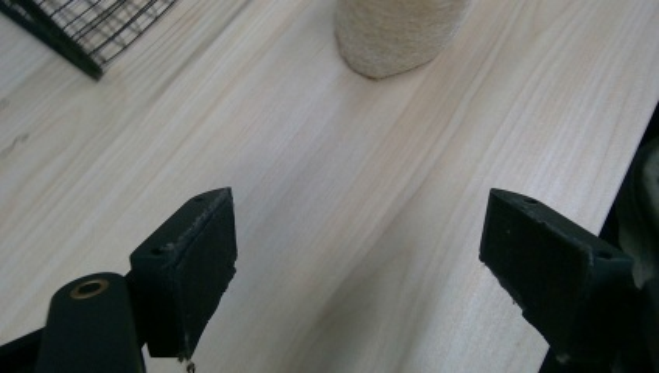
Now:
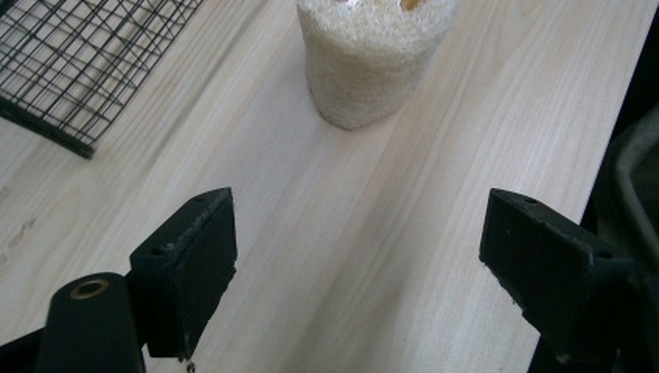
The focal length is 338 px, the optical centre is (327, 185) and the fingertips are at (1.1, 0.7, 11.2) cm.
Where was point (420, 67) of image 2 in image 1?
[460, 4]
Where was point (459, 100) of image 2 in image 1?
[491, 63]
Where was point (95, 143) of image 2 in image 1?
[106, 66]
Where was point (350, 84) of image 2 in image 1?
[384, 13]
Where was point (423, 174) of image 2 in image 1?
[447, 132]
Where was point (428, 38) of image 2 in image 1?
out of view
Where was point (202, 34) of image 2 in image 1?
out of view
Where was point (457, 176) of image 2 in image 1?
[484, 137]
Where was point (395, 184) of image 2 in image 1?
[417, 137]
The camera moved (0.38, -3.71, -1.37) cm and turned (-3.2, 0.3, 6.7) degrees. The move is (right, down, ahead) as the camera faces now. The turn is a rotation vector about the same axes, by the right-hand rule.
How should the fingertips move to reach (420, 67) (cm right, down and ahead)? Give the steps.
Match in image 1: (460, 4)
Lens distortion: small
Corrected for the turn = (460, 4) rotated by (3.2, -0.3, -6.7) degrees = (439, -36)
Shift in y = -36 − 67 = -103 px
Pixels from centre = -36 − 185 = -221 px
Depth = (focal length × move down − pixels from centre × move ahead) / shift = (338 × (-3.71) − (-221) × (-1.37)) / (-103) = (-1253.98 − 302.77) / (-103) = -1556.75 / (-103) = 15.1 cm
Right of the camera = (x − centre x) × depth / focal length = (420 − 327) × 15.1 / 338 = 4.2 cm
Down from the camera = (y − centre y) × depth / focal length = (67 − 185) × 15.1 / 338 = -5.3 cm
Offset = (right, down, depth) − fingertips = (4.2, -5.3, 15.1) − (1.1, 0.7, 11.2) = (3.1, -6.0, 3.9) cm
If I closed now, would that point be between the fingertips? no
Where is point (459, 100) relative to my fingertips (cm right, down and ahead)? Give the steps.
Match in image 1: (491, 63)
Lens distortion: small
Corrected for the turn = (491, 63) rotated by (3.2, -0.3, -6.7) degrees = (476, 23)
Shift in y = 23 − 100 = -77 px
Pixels from centre = 23 − 185 = -162 px
Depth = (focal length × move down − pixels from centre × move ahead) / shift = (338 × (-3.71) − (-162) × (-1.37)) / (-77) = (-1253.98 − 221.94) / (-77) = -1475.92 / (-77) = 19.2 cm
Right of the camera = (x − centre x) × depth / focal length = (459 − 327) × 19.2 / 338 = 7.5 cm
Down from the camera = (y − centre y) × depth / focal length = (100 − 185) × 19.2 / 338 = -4.8 cm
Offset = (right, down, depth) − fingertips = (7.5, -4.8, 19.2) − (1.1, 0.7, 11.2) = (6.4, -5.5, 8.0) cm
If I closed now, would that point be between the fingertips? no
